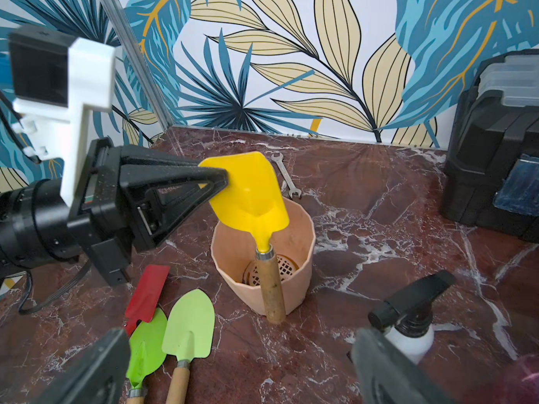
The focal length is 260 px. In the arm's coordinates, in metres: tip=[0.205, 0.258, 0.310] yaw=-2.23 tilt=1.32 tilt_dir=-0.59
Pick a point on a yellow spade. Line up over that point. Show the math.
Yellow spade: pixel (249, 192)
Spot straight below the gripper: below the picture
Gap right in the picture: about -0.007 m
Gap up in the picture: about 0.133 m
Picture right, in the arm's axes = (cos(yaw), sin(yaw)) = (cos(-2.23), sin(-2.23)) = (-0.612, -0.790)
Picture up, in the arm's axes = (-sin(yaw), cos(yaw)) = (0.790, -0.612)
Move = gap right * picture right + gap up * picture up = -0.007 * (-0.612, -0.790) + 0.133 * (0.790, -0.612) = (0.109, -0.076) m
Goal = tip + move = (0.205, 0.258) + (0.109, -0.076) = (0.314, 0.182) m
Length of the move = sqrt(0.109^2 + (-0.076)^2) = 0.133 m
Lined up already (within 0.02 m)? 0.133 >= 0.02, so no
